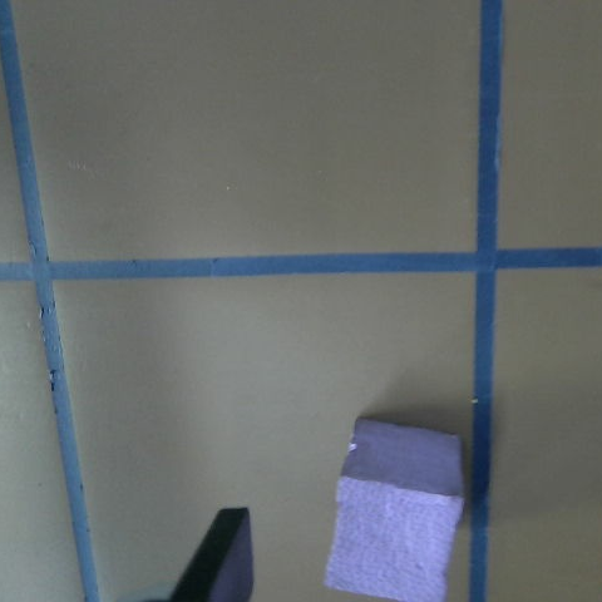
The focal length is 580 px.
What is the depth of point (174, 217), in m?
0.318
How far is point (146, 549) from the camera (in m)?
0.367
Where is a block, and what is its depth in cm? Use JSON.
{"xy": [398, 521], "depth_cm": 27.6}
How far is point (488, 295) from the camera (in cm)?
31.2
